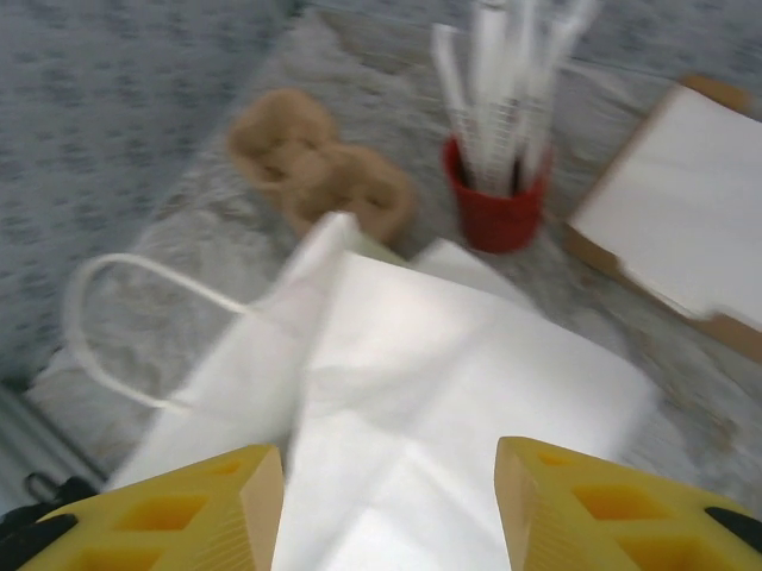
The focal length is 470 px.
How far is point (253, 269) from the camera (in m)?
0.588
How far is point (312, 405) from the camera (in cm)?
25.3
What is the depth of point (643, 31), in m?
0.517
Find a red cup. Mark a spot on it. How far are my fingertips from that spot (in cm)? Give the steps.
Where the fingertips would meet: at (387, 461), depth ≈ 9.3 cm
Red cup: at (498, 225), depth ≈ 44.8 cm
Forward = object depth - fingertip depth = 44.8 - 9.3 = 35.5 cm
Right of the fingertips ≈ 11.0 cm
Down from the fingertips ≈ -9.4 cm
Straight-line distance = √(forward² + right² + down²) = √(35.5² + 11.0² + (-9.4)²) = 38.3 cm
